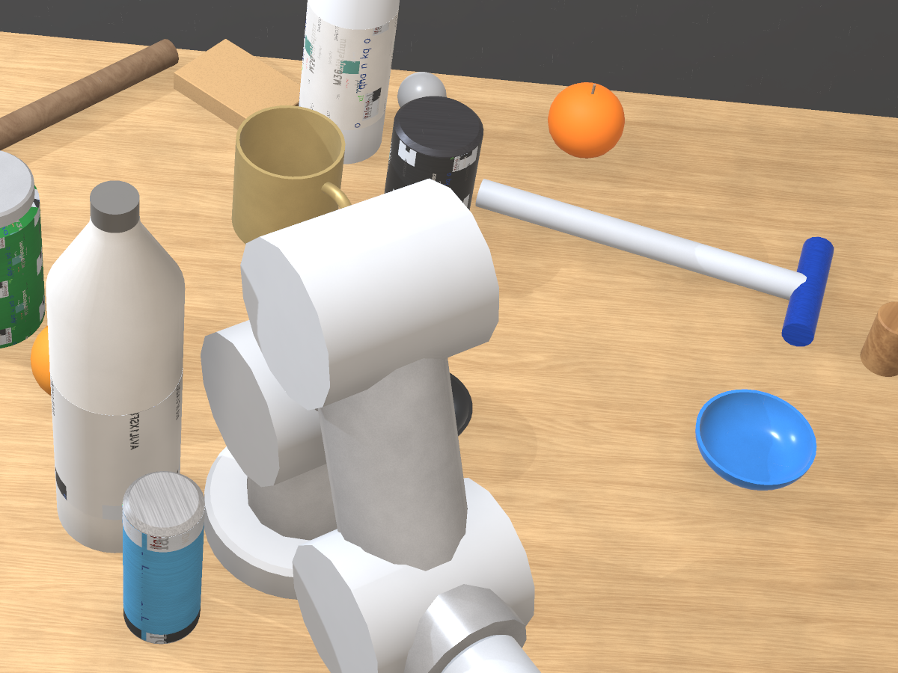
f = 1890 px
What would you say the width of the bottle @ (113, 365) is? ~0.09 m.
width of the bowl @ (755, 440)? ~0.10 m.
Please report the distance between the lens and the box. ~1.68 m.
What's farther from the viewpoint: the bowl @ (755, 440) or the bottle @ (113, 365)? The bowl.
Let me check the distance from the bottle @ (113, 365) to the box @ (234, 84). ~0.54 m.
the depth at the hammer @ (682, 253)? ~1.60 m.
